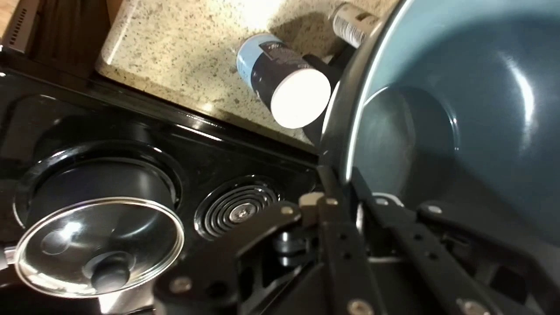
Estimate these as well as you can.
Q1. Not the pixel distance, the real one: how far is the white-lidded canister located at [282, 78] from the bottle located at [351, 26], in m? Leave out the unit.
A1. 0.166

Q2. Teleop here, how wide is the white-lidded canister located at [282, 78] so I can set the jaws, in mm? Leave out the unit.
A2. 79

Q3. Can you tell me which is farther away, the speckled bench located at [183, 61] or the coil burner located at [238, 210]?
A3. coil burner

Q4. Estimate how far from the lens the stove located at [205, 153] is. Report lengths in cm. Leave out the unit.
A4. 51.4

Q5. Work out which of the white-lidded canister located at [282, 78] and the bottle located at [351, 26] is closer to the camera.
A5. white-lidded canister

